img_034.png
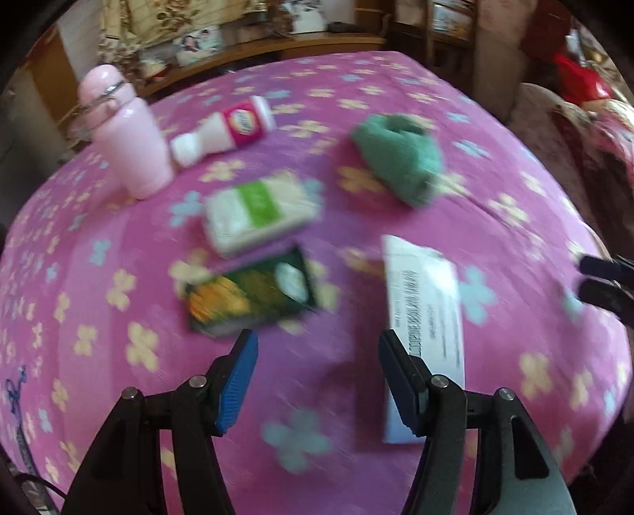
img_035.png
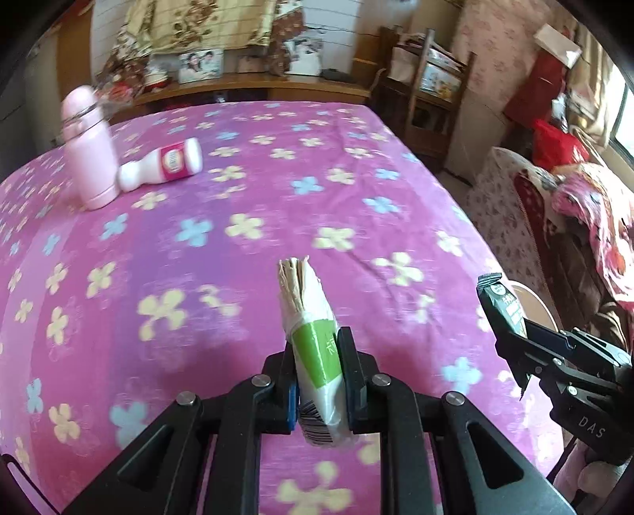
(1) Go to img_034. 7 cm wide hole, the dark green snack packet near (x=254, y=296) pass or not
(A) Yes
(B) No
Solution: (A) Yes
